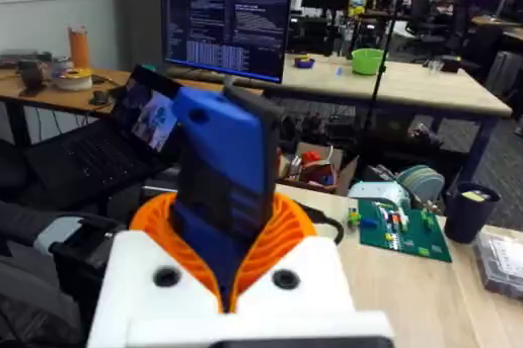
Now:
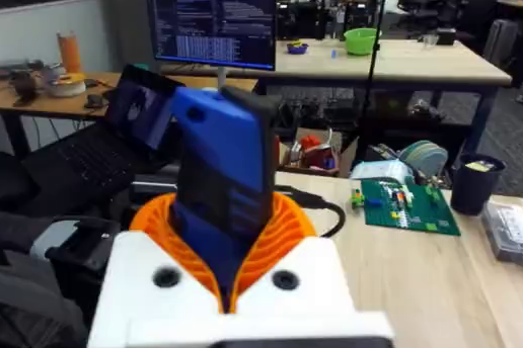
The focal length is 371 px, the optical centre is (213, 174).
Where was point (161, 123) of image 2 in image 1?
[166, 127]
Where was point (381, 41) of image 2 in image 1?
[387, 63]
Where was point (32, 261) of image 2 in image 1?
[35, 254]
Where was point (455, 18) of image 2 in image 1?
[461, 46]
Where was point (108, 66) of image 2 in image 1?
[118, 65]
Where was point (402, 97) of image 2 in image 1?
[403, 120]
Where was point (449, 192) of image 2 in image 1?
[444, 219]
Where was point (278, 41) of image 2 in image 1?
[286, 54]
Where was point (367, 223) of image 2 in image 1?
[361, 242]
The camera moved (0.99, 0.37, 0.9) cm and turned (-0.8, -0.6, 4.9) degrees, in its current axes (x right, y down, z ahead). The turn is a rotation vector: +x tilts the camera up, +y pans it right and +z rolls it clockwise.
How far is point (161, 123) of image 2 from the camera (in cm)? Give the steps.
Same point in image 1: (166, 127)
Lens distortion: small
With the camera's turn undone = (166, 127) rotated by (0.8, 0.6, -4.9) degrees = (166, 126)
Parallax in x = 166 − 161 = 5 px, too small to triangulate
Depth by eye ≈ 92.2 cm
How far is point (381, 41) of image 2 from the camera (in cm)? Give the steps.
Same point in image 1: (387, 63)
Lens distortion: small
With the camera's turn undone = (387, 63) rotated by (0.8, 0.6, -4.9) degrees = (382, 42)
Parallax in x = 382 − 381 = 1 px, too small to triangulate
Depth by eye ≈ 302.1 cm
